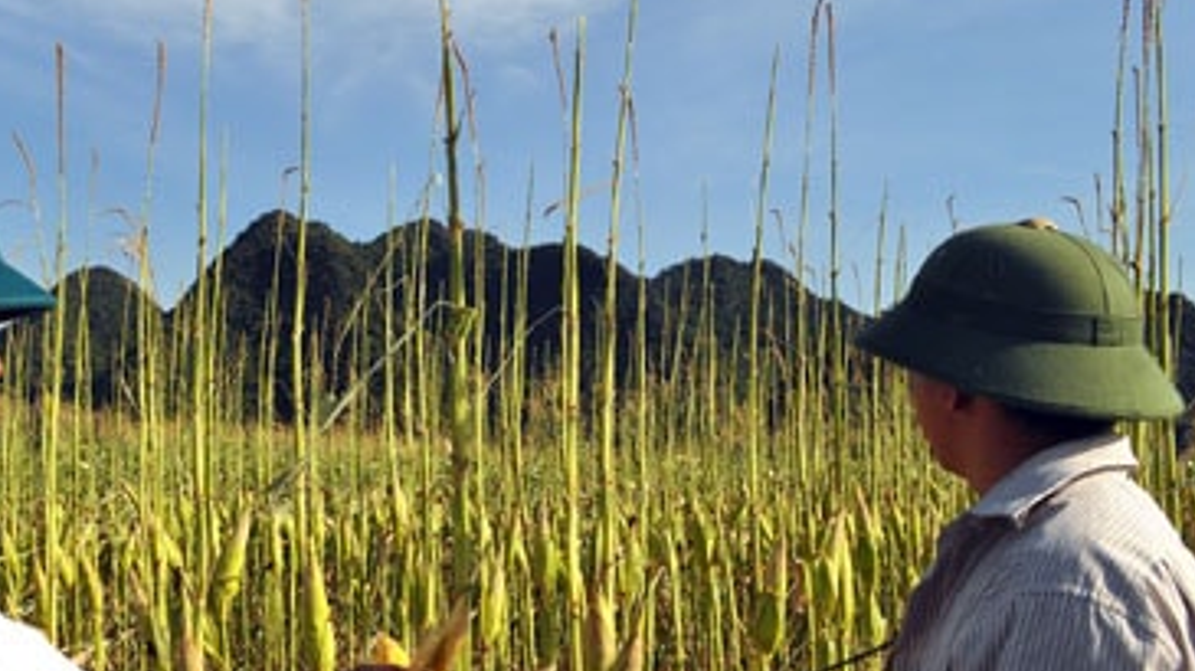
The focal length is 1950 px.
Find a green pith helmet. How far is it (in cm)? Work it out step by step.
Pixel: (1029, 325)
Opposite edges: (908, 292), (1180, 397)
Span in pixels = sqrt((1180 - 908)**2 + (397 - 292)**2) = 292 px
Physical span ~ 27.1 cm
Depth = focal length * physical span / span in pixels = 1950 * 27.1 / 292 = 181.0 cm
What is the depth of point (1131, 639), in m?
1.598
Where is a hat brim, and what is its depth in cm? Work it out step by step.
Pixel: (1026, 368)
Opposite edges: (859, 332), (1180, 400)
Span in pixels = sqrt((1180 - 859)**2 + (400 - 332)**2) = 328 px
Physical span ~ 30.0 cm
Depth = focal length * physical span / span in pixels = 1950 * 30.0 / 328 = 178.4 cm
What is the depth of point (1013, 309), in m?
1.807
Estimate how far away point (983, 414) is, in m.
1.816
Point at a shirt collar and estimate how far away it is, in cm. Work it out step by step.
Pixel: (1052, 476)
Opposite edges: (970, 512), (1127, 440)
Span in pixels = sqrt((1127 - 970)**2 + (512 - 440)**2) = 173 px
Physical span ~ 15.5 cm
Depth = focal length * physical span / span in pixels = 1950 * 15.5 / 173 = 174.7 cm
